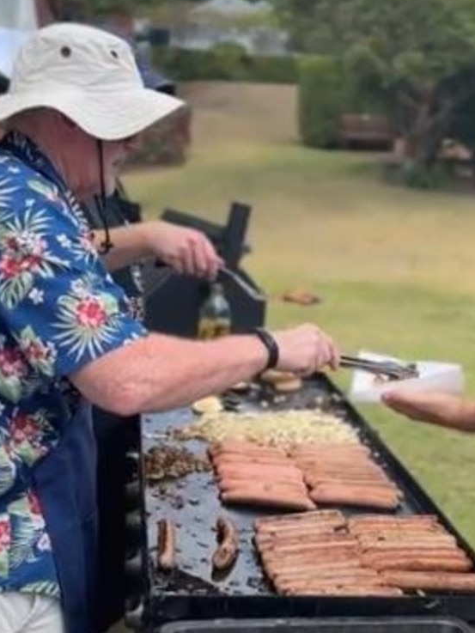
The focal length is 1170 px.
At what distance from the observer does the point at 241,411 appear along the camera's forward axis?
3293 millimetres

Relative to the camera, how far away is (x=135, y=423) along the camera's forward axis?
3123 mm

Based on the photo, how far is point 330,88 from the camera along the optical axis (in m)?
24.4

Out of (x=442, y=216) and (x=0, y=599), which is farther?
(x=442, y=216)

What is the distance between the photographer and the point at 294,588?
6.66 ft

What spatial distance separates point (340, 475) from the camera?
267 centimetres

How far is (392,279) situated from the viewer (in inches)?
497

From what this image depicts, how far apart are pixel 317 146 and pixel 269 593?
23501mm

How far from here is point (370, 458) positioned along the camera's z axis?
9.46ft

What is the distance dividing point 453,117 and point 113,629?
60.5 ft

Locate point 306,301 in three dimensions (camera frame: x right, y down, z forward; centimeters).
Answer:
(54, -12, 916)

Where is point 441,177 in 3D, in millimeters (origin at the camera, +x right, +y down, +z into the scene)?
(3526, -2400, 20239)

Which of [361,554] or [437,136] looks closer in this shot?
[361,554]

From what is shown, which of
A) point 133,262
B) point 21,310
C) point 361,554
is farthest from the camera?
point 133,262

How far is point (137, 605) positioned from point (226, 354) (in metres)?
0.65

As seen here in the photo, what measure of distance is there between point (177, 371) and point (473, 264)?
12.3 metres

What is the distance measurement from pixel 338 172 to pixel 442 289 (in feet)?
31.4

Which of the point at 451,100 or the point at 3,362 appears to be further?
the point at 451,100

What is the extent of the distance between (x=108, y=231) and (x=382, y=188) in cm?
1734

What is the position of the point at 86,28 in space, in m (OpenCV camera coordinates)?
(-0.27, -0.51, 2.05)

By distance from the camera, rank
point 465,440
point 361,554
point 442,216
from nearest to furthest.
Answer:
point 361,554, point 465,440, point 442,216

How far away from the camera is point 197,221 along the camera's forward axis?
17.0ft

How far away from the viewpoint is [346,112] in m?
24.4
